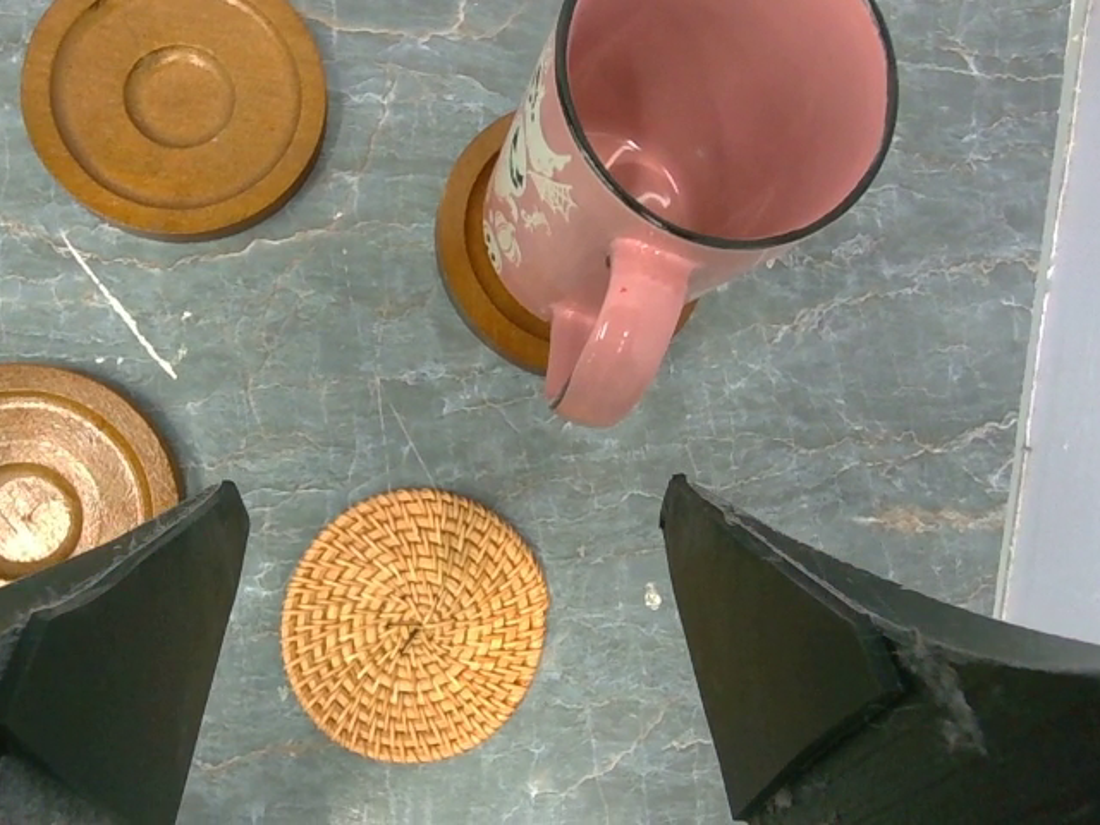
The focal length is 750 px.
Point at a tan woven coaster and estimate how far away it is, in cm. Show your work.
Pixel: (416, 592)
Edge pixels: (369, 756), (456, 495)
Size in the image = √((456 − 369)² + (756 − 495)²) = 275 px
Real size ≈ 9.9 cm
Distance = focal length × real size ÷ size in the image = 750 × 9.9 ÷ 275 = 27.0 cm
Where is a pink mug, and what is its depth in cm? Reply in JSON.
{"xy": [698, 136], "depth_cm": 26.2}
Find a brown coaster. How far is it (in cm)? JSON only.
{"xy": [16, 468], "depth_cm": 25.7}
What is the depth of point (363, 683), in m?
0.27
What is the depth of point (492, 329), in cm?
28.2
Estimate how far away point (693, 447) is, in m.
0.30
